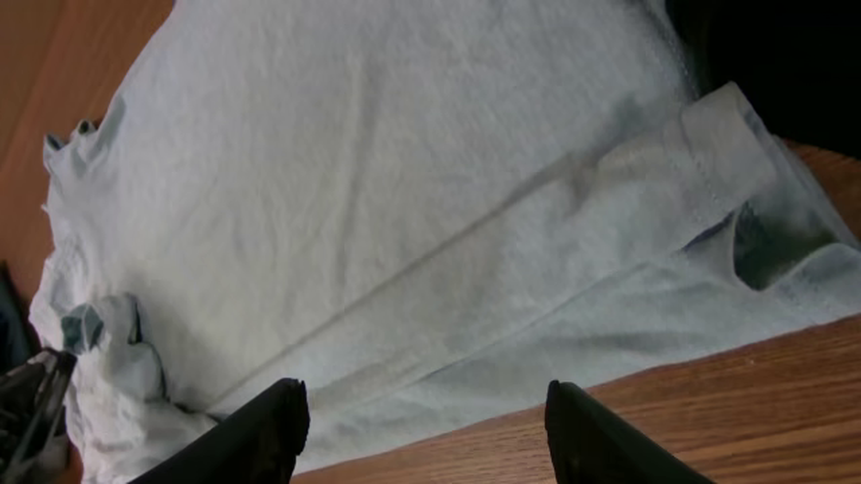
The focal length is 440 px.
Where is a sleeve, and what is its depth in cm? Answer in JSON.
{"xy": [712, 148], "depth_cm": 12.3}
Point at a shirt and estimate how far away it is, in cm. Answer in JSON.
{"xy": [377, 160], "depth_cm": 23.1}
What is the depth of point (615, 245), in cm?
15.3
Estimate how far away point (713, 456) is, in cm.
16.5
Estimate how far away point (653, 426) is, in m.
0.176
